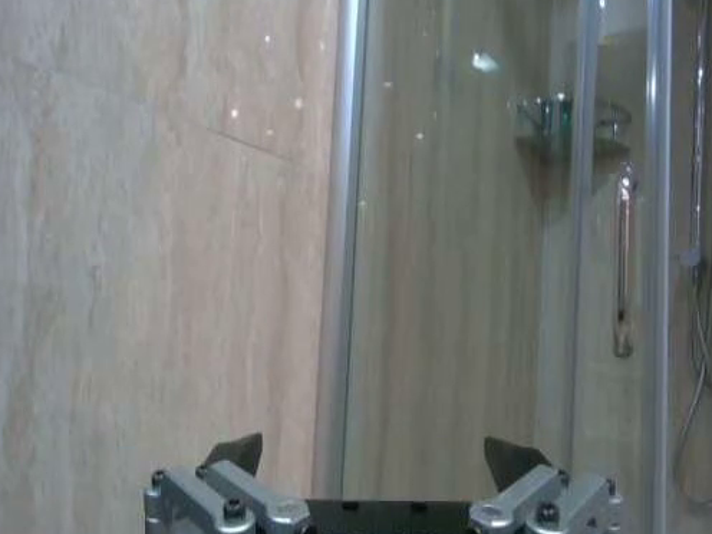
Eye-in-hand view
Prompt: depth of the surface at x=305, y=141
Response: 29.8 in

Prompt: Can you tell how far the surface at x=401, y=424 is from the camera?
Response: 34.9 in

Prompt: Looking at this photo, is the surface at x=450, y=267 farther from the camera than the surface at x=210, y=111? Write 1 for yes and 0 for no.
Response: 1

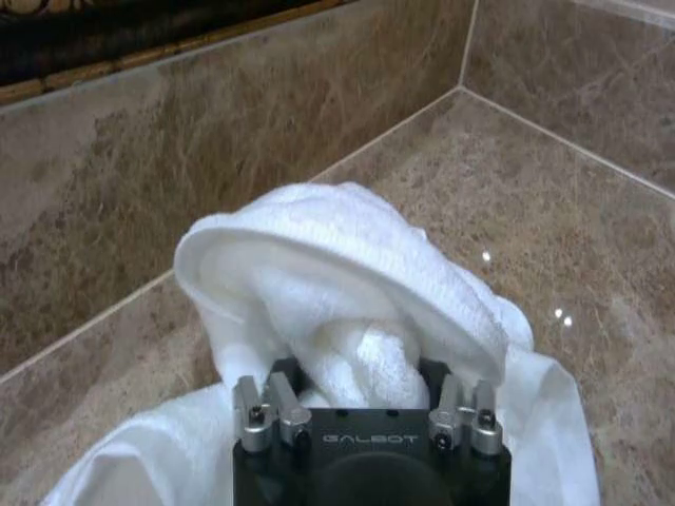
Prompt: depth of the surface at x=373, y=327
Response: 6.1 in

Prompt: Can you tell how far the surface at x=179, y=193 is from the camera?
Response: 10.4 in

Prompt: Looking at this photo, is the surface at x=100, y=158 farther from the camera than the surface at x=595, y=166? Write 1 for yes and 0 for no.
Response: 0

